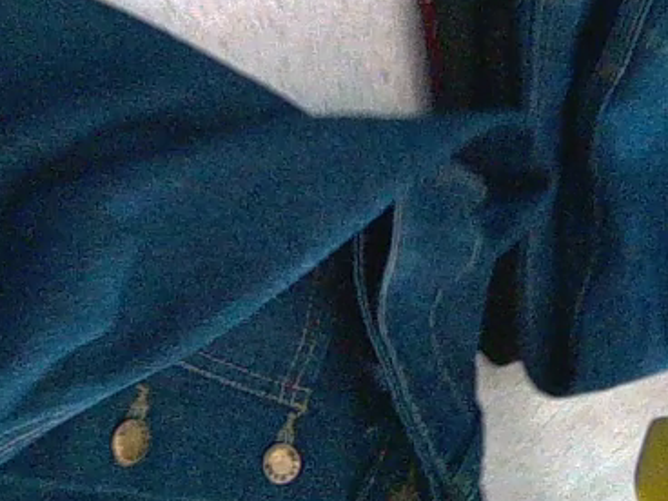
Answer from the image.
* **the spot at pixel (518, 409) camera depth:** 17.0 inches
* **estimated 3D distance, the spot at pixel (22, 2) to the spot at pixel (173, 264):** 4.4 inches
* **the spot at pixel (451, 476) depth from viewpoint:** 12.9 inches
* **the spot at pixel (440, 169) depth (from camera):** 12.1 inches
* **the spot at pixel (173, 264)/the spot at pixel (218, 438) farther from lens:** the spot at pixel (218, 438)
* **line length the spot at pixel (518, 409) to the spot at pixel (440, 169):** 7.4 inches
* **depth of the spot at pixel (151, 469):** 11.0 inches
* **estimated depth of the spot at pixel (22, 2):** 9.7 inches
